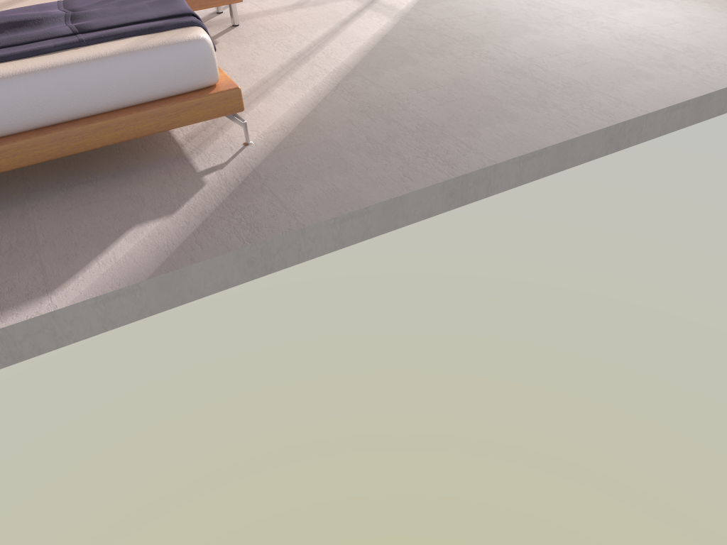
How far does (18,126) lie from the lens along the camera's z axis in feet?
8.99

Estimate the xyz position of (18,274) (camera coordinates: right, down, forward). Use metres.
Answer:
(-1.36, 0.01, 2.48)

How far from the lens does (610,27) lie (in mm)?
4403

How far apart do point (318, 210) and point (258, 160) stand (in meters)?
0.57

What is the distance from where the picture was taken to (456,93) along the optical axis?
12.0 feet

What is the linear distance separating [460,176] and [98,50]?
1.73 meters

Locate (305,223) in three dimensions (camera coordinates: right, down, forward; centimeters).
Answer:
(-24, -21, 266)

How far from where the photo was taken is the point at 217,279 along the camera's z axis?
8.45 ft

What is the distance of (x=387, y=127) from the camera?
11.0 ft

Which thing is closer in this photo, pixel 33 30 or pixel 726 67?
pixel 33 30

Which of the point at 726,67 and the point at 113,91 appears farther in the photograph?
the point at 726,67

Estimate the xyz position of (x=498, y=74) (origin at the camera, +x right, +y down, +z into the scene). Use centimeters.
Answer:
(82, -121, 384)

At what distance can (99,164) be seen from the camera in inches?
125

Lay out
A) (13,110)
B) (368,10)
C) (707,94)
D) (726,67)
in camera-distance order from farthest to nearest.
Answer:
(368,10), (726,67), (707,94), (13,110)

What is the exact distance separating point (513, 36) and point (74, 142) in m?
2.98

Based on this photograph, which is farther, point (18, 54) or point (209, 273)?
point (18, 54)

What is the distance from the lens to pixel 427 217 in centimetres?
296

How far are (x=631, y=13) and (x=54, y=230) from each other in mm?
4182

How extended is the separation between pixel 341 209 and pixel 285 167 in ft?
1.58

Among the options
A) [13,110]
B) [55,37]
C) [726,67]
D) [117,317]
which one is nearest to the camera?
[117,317]

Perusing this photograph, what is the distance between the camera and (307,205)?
278 centimetres

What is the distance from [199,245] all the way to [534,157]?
1656 mm

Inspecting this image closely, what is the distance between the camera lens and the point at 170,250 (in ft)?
8.40
